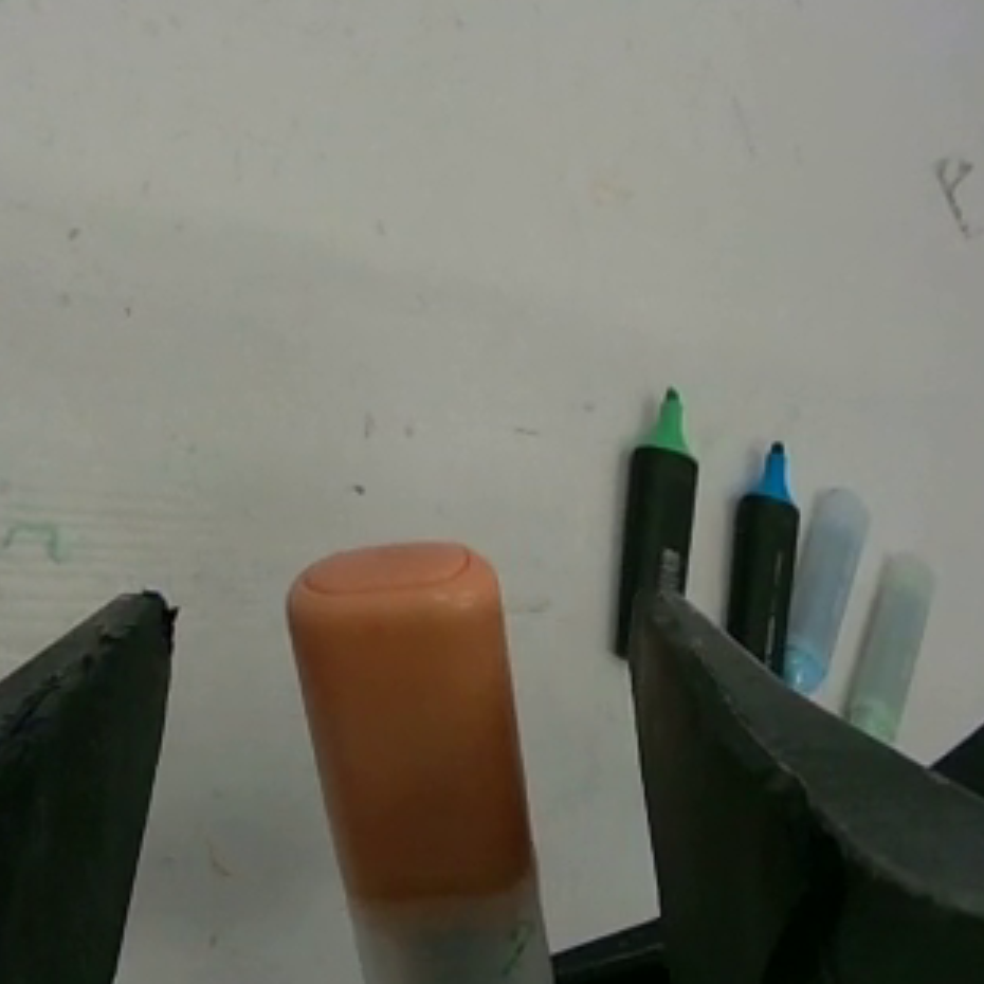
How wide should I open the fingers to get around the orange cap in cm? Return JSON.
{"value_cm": 2.2}

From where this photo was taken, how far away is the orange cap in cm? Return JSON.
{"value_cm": 12.9}

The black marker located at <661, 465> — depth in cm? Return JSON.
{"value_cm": 42.8}

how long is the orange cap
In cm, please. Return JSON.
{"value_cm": 4.0}

